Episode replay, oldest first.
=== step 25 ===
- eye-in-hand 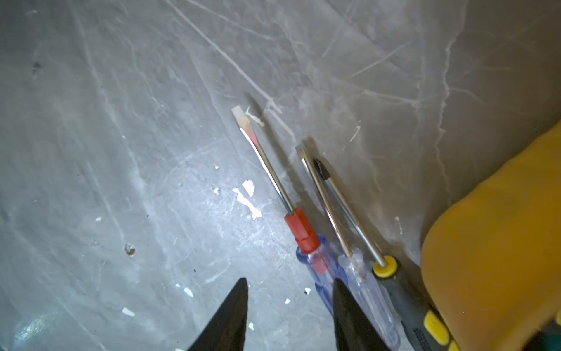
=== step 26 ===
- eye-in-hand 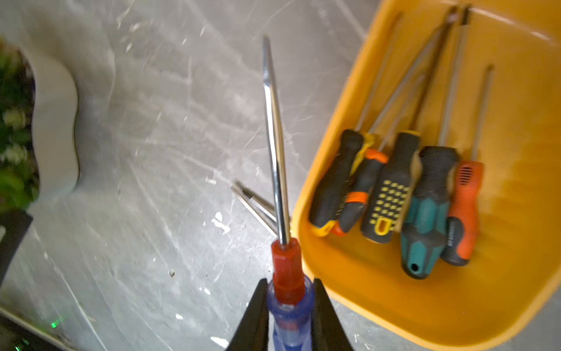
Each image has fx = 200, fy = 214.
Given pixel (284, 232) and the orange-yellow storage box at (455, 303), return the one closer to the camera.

pixel (284, 232)

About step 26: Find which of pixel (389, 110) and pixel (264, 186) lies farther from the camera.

pixel (264, 186)

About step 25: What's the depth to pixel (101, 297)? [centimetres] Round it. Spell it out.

seventeen centimetres

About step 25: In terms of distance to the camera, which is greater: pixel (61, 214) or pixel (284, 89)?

pixel (61, 214)

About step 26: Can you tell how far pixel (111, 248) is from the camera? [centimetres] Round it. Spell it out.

twenty-seven centimetres

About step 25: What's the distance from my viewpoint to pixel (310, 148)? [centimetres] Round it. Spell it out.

twelve centimetres

